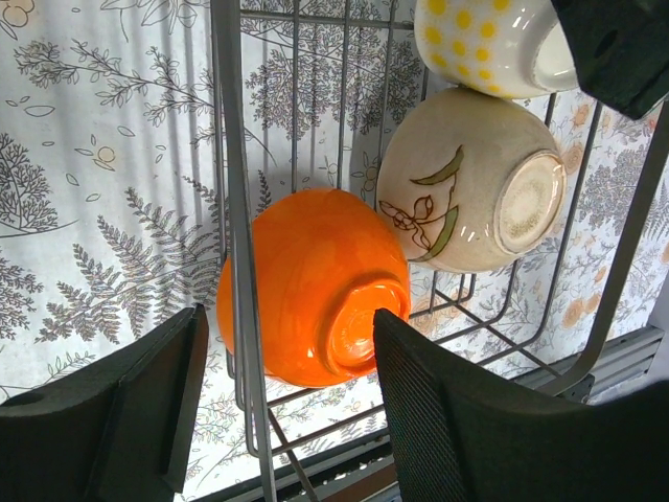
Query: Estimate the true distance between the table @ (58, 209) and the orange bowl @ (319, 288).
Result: Around 12.7 centimetres.
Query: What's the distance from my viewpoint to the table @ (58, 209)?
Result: Somewhere near 19.8 centimetres.
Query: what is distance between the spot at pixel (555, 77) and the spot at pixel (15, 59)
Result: Estimated: 24.6 centimetres.
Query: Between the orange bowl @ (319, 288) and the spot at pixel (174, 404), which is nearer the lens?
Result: The spot at pixel (174, 404) is the nearer one.
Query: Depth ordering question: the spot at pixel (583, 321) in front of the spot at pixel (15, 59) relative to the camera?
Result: No
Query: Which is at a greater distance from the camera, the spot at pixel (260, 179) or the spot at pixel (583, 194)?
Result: The spot at pixel (583, 194) is deeper.
